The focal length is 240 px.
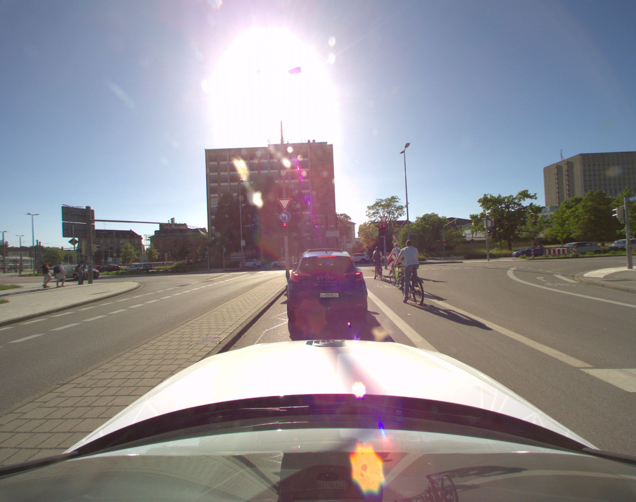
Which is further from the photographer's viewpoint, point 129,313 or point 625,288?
point 625,288

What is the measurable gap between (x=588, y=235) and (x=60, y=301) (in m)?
72.4

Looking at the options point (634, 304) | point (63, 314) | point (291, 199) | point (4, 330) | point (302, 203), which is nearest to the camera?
point (4, 330)

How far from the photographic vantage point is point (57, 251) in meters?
55.9

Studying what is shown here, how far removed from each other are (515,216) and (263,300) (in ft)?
166

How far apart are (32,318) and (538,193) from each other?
6054cm

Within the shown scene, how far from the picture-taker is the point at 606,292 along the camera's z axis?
24.9ft

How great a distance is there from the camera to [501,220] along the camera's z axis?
143 ft

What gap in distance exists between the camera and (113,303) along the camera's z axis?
864 centimetres

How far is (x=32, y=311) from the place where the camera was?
25.2 feet

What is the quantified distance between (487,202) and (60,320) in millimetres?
55377

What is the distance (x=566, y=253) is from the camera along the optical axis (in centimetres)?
2549

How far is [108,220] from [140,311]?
64.1 ft

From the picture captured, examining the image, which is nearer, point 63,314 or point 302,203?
point 63,314

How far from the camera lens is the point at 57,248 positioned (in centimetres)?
5616

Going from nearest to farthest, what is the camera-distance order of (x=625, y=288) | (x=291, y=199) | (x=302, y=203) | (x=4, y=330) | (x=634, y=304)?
(x=4, y=330), (x=634, y=304), (x=625, y=288), (x=291, y=199), (x=302, y=203)

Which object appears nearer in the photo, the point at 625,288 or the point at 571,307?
the point at 571,307

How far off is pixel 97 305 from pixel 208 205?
78.3 metres

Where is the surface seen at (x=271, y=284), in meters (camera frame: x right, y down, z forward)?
(-2.23, 1.52, 10.46)

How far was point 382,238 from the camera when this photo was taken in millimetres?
39610

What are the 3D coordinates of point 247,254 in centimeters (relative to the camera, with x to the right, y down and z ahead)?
(-2105, 141, 6724)

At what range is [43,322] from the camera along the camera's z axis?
6236 millimetres

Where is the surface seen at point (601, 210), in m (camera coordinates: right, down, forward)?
(52.93, -7.38, 45.17)
